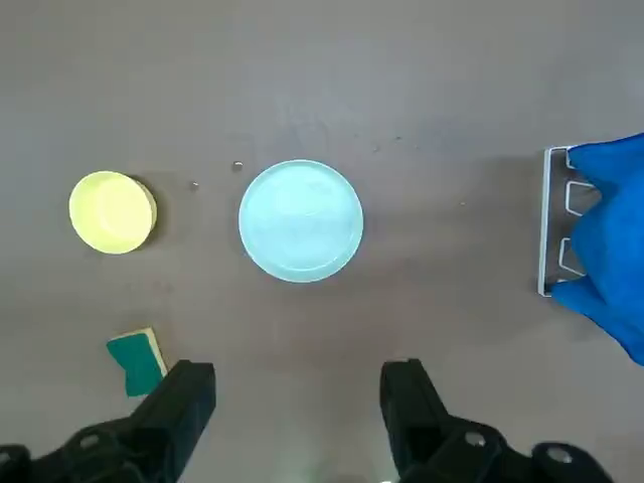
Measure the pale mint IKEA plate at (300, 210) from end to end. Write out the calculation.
True span ≈ 18.3 cm
Edges: (238, 221), (362, 221)
Apparent span = 362 − 238 = 124 px
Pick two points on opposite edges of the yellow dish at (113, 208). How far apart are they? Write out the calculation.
True span ≈ 11.5 cm
Edges: (93, 247), (129, 177)
Apparent span = √((129 − 93)² + (247 − 177)²) = 79 px
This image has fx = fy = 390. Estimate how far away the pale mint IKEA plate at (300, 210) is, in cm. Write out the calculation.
Depth = focal length × true span ÷ apparent span = 390 × 18.3 ÷ 124 = 57.6 cm
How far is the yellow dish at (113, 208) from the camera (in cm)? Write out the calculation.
Depth = focal length × true span ÷ apparent span = 390 × 11.5 ÷ 79 = 56.8 cm
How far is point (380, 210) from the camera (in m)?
0.589
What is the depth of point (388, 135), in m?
0.564
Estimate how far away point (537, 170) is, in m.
0.572
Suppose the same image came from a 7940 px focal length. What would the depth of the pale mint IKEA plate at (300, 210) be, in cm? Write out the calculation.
Depth = focal length × true span ÷ apparent span = 7940 × 18.3 ÷ 124 = 1171.8 cm
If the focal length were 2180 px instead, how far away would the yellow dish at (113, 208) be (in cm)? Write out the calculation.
Depth = focal length × true span ÷ apparent span = 2180 × 11.5 ÷ 79 = 317.3 cm
